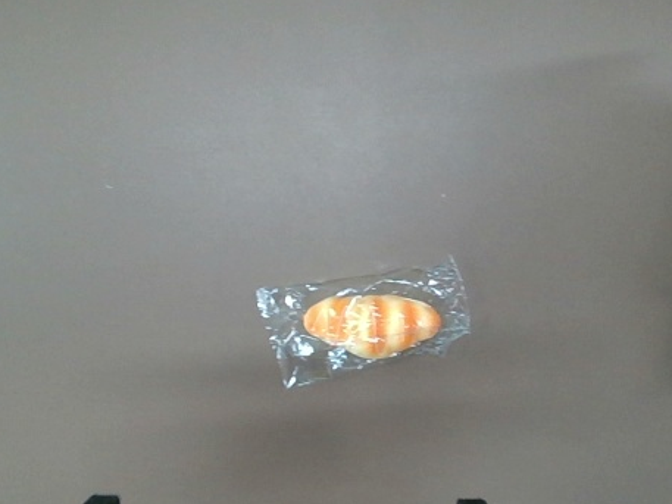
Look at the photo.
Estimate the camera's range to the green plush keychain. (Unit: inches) I can't spot any green plush keychain.
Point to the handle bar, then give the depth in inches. This photo doesn't show any handle bar.
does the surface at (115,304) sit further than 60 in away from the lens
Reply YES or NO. NO
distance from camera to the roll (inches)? 22.1 in
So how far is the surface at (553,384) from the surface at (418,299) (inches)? 6.6 in
